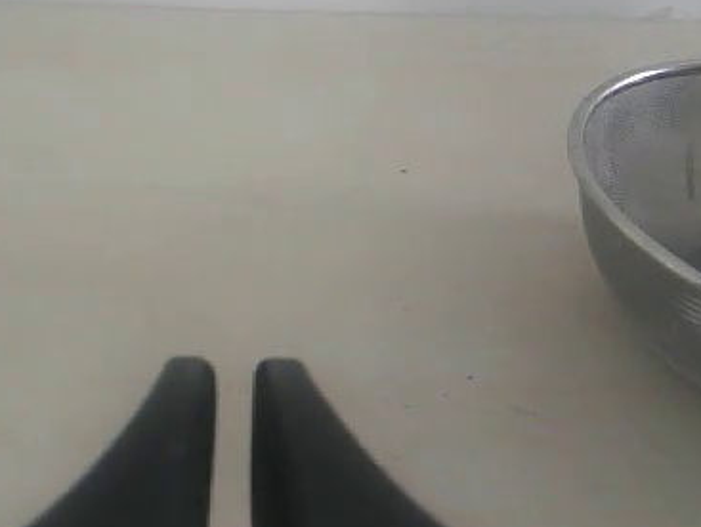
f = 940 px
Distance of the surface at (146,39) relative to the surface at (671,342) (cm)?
40.9 cm.
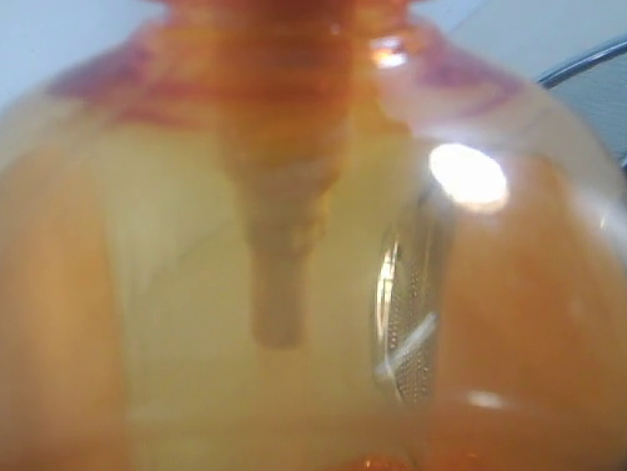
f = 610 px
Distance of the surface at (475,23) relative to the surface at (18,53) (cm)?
34.0 cm.
